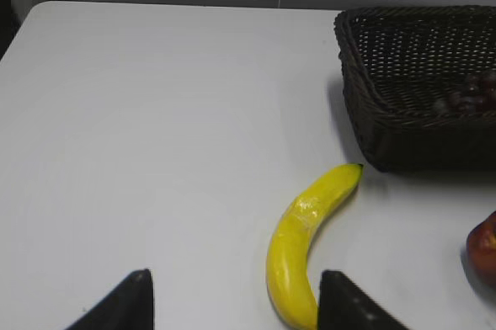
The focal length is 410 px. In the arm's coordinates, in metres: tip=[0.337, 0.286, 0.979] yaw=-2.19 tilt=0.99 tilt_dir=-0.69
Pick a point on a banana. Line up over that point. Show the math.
Banana: pixel (302, 244)
Where the gripper would land: below the image
Offset right in the image ≈ 0.085 m
Offset up in the image ≈ 0.133 m
Image right, in the arm's axes = (cos(yaw), sin(yaw)) = (cos(-2.19), sin(-2.19)) = (-0.580, -0.814)
Image up, in the arm's axes = (-sin(yaw), cos(yaw)) = (0.814, -0.580)
Move = offset right · image right + offset up · image up = 0.085 · (-0.580, -0.814) + 0.133 · (0.814, -0.580) = (0.059, -0.146) m
Target = tip + move = (0.337, 0.286) + (0.059, -0.146) = (0.396, 0.140) m
Distance to move = √(0.059² + (-0.146)²) = 0.157 m
Lined up before moving (within 0.02 m)? 0.157 ≥ 0.02, so no
